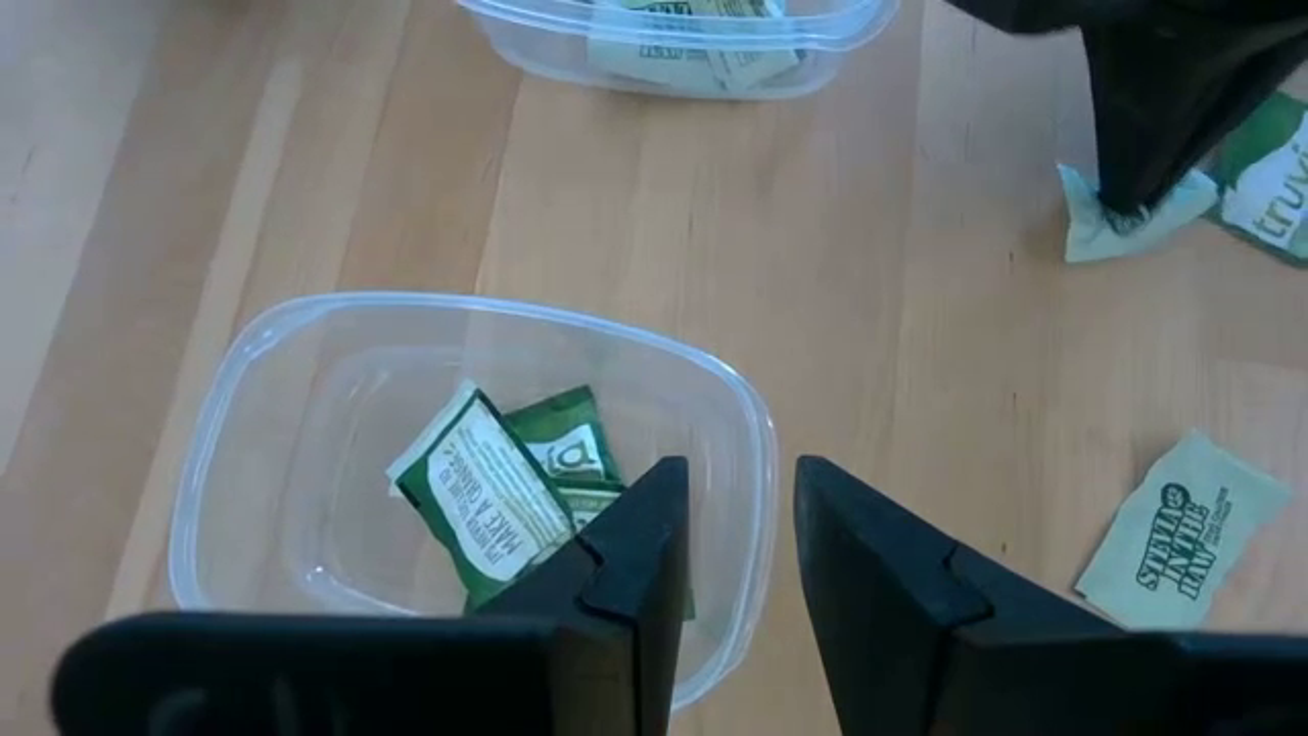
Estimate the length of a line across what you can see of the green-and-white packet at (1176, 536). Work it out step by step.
Physical size ≈ 3.4 cm
Endpoints: (1125, 501), (1225, 571)
Size in the image = √((1225 − 1125)² + (571 − 501)²) = 122 px
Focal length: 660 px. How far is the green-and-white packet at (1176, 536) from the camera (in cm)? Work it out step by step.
Depth = focal length × physical size / size in the image = 660 × 3.4 / 122 = 18.4 cm
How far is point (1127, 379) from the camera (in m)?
0.21
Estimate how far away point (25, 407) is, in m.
0.22
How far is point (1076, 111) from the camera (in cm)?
22.6
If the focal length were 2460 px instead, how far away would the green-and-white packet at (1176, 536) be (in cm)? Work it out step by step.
Depth = focal length × physical size / size in the image = 2460 × 3.4 / 122 = 68.6 cm
